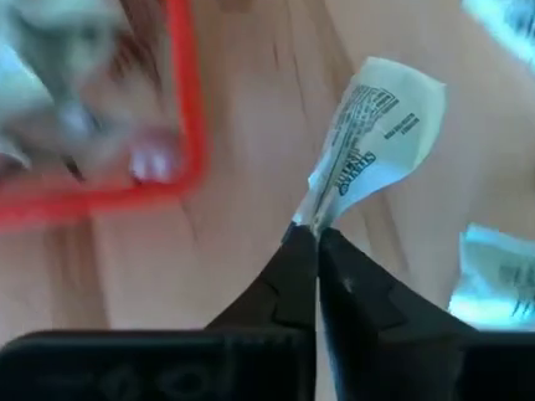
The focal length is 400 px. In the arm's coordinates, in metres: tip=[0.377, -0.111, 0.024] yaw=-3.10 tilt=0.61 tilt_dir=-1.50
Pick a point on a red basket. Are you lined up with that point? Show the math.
Red basket: pixel (129, 196)
Spot straight below the gripper: (316, 257)
Gap right in the image ≈ -0.060 m
Gap up in the image ≈ 0.019 m
Image right, in the arm's axes = (cos(yaw), sin(yaw)) = (cos(-3.10), sin(-3.10)) = (-0.999, -0.042)
Image up, in the arm's axes = (-sin(yaw), cos(yaw)) = (0.042, -0.999)
Move = gap right × image right + gap up × image up = -0.060 × (-0.999, -0.042) + 0.019 × (0.042, -0.999) = (0.061, -0.016) m
New position = tip + move = (0.377, -0.111) + (0.061, -0.016) = (0.438, -0.127) m
Length of the move = √(0.061² + (-0.016)²) = 0.063 m
Lined up (within 0.02 m)? 0.063 ≥ 0.02, so no
